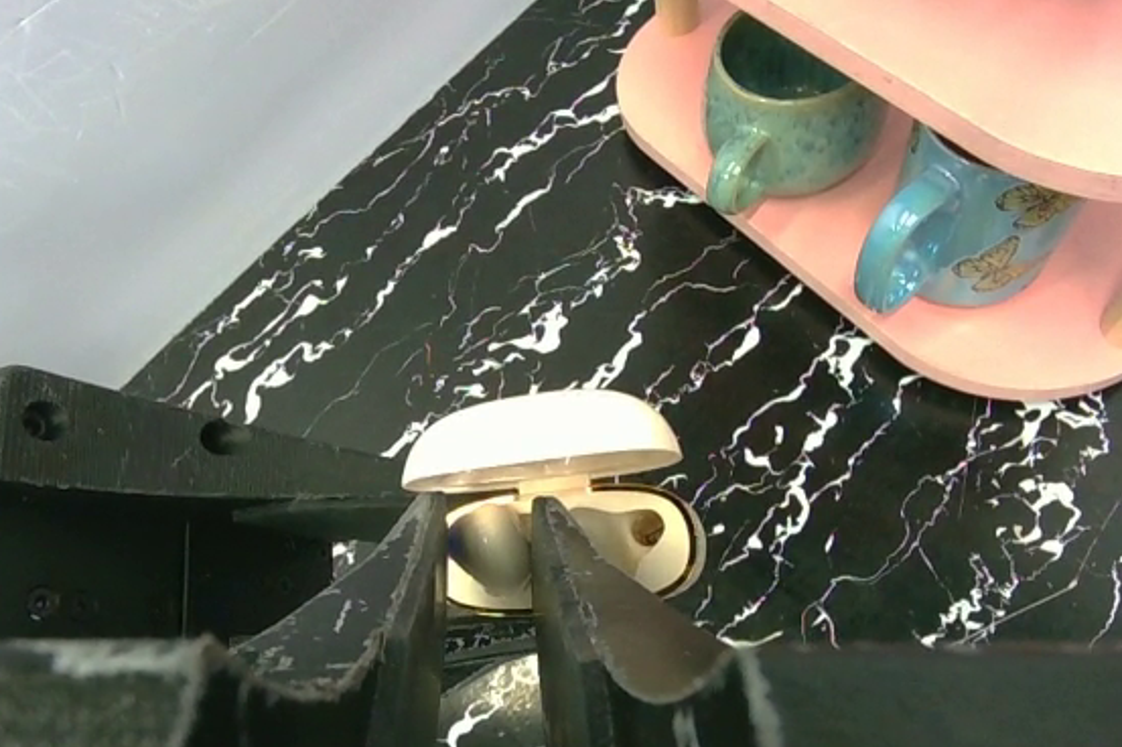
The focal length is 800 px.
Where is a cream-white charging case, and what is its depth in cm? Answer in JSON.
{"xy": [544, 443], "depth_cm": 14.2}
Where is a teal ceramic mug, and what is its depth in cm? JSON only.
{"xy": [794, 126], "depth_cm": 43.1}
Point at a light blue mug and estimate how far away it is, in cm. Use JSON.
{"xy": [964, 238], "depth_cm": 38.4}
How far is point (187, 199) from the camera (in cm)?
61.2
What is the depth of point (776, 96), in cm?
48.3
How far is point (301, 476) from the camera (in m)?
0.165
